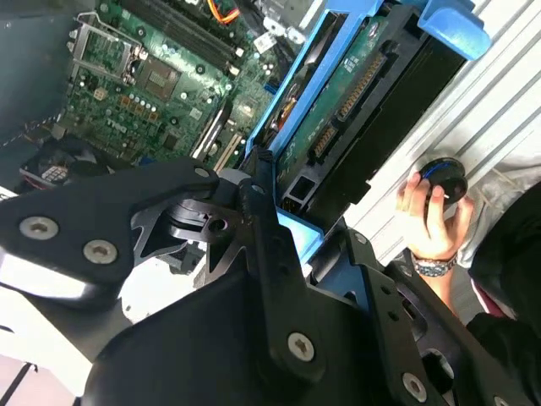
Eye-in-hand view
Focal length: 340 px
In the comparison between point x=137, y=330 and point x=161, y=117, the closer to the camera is point x=137, y=330.
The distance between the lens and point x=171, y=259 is 36 centimeters.
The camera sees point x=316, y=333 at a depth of 7 centimeters.
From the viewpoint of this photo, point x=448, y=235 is 47 centimeters away.
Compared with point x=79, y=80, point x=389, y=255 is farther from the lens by 17 centimeters.
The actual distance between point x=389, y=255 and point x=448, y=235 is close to 12 centimeters.
